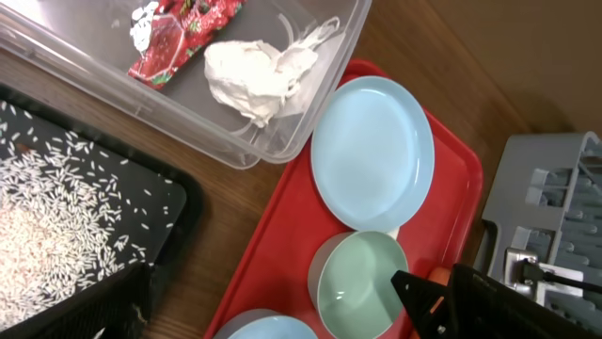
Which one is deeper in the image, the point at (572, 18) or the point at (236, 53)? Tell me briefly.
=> The point at (572, 18), by depth.
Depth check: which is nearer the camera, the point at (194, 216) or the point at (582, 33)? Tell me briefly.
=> Looks like the point at (194, 216).
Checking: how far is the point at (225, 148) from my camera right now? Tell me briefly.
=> Around 12 inches.
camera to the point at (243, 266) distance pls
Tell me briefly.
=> Maybe 12 inches.
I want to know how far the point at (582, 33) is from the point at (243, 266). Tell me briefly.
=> roughly 19 inches
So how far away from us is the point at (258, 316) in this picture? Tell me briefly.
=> That's 11 inches.
